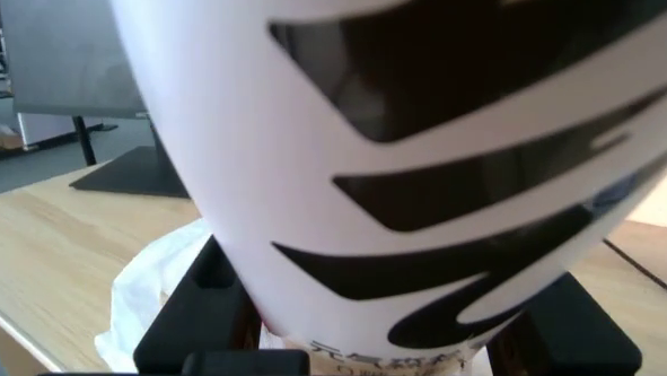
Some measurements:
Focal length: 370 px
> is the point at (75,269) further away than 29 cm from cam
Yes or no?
yes
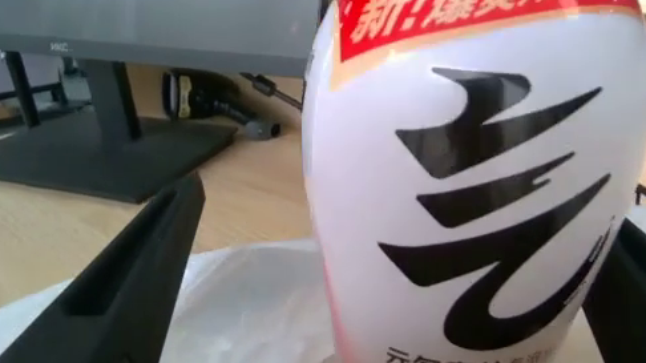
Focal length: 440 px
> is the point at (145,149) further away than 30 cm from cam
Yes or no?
yes
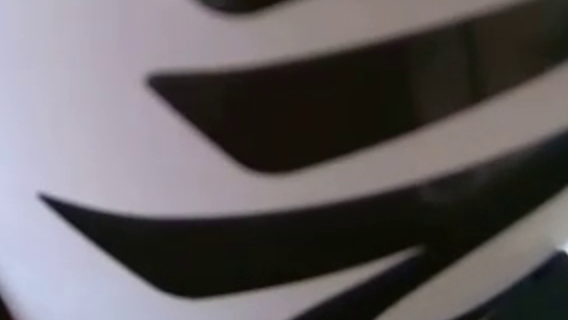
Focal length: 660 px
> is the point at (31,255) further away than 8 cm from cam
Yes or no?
no
